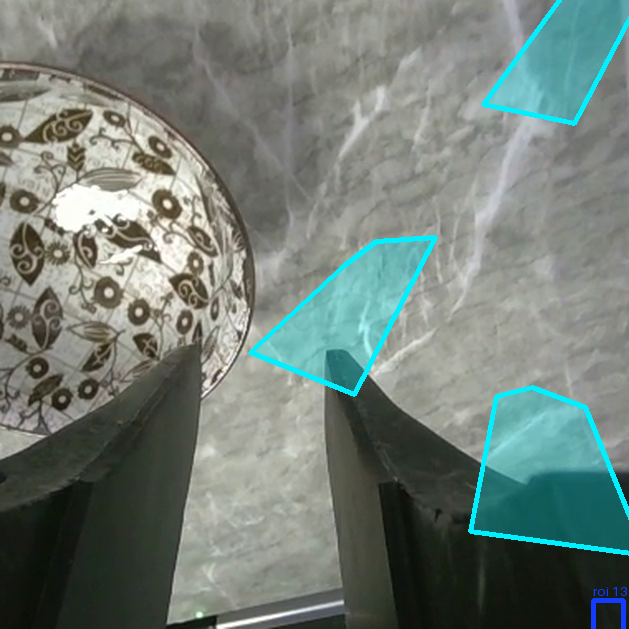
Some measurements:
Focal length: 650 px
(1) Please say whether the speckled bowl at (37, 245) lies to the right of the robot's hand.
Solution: no
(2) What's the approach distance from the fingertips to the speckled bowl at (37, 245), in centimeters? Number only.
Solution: 7
